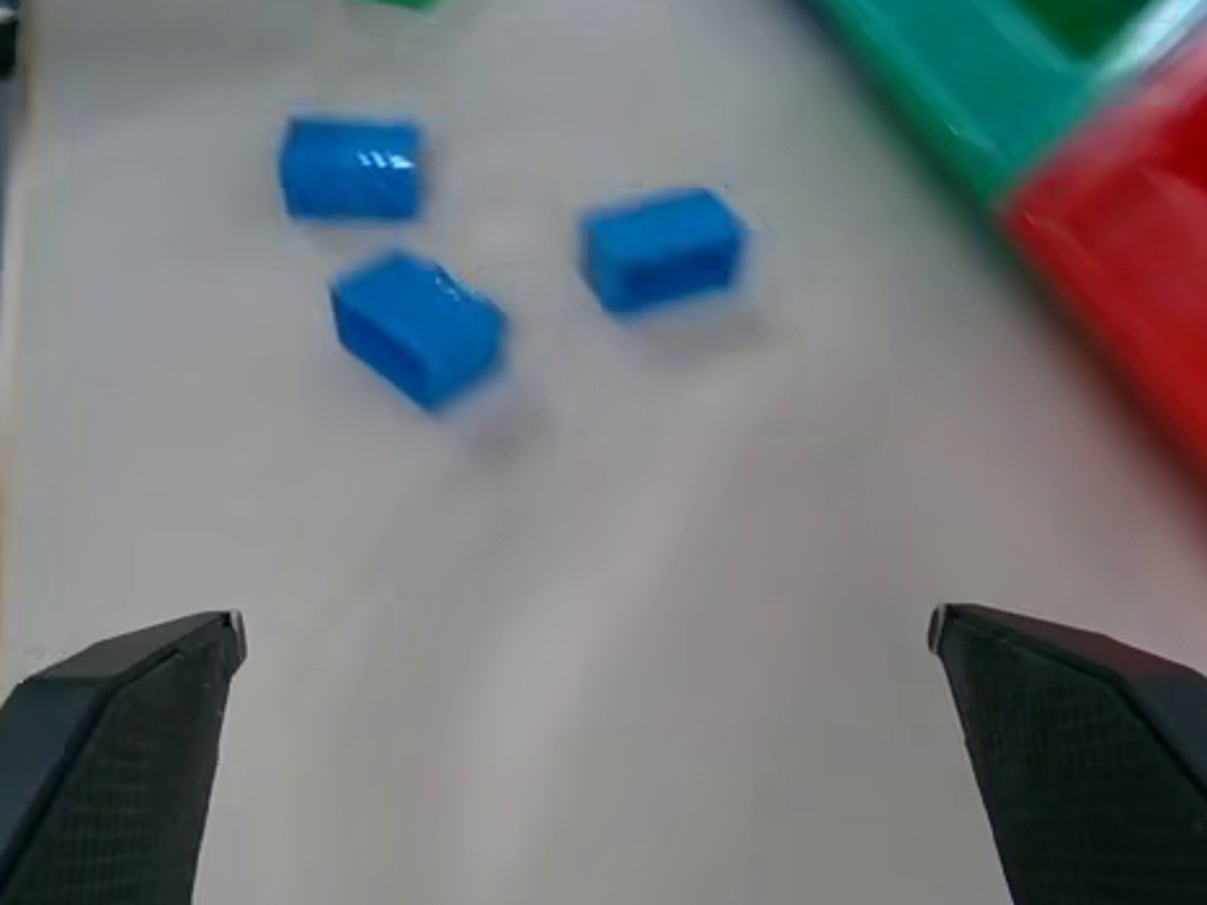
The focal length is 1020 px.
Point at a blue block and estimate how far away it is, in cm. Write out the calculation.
Location: (408, 321)
Edge pixels: (350, 271), (484, 377)
Size in the image = sqrt((484 - 350)**2 + (377 - 271)**2) = 171 px
Physical size ~ 3.6 cm
Depth = focal length * physical size / size in the image = 1020 * 3.6 / 171 = 21.5 cm
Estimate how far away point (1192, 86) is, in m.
0.184
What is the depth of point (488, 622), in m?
0.176
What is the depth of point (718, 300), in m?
0.229
